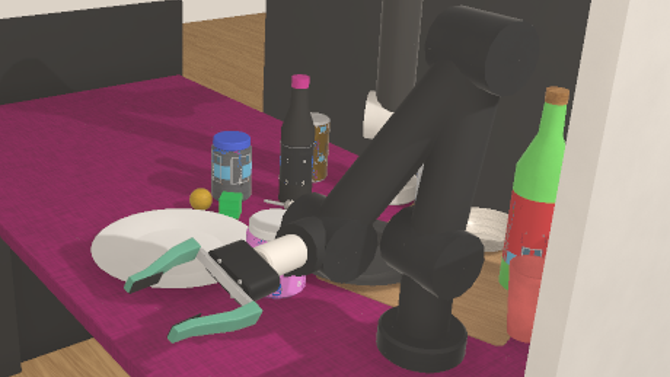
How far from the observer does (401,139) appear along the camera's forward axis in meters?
0.977

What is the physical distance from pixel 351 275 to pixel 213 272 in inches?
8.22

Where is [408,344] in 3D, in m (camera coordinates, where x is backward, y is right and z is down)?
(-1.045, 0.090, 0.193)

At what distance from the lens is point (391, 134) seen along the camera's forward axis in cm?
98.4

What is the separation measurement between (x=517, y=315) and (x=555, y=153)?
22.8 centimetres

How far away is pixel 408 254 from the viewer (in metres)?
1.014

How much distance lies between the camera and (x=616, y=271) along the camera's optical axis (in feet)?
1.673

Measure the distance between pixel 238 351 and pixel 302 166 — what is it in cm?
46.5

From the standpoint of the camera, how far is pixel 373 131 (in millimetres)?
1469

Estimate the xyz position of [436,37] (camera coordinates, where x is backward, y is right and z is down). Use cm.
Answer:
(-96.2, 11.5, -17.4)

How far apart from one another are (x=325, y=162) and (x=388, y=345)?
1.896ft

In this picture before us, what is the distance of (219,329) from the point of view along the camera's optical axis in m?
0.838

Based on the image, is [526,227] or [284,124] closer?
[526,227]

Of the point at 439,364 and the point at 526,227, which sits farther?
the point at 526,227

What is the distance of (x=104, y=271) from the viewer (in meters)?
1.215

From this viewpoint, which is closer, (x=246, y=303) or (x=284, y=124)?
(x=246, y=303)

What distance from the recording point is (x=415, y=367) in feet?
3.430
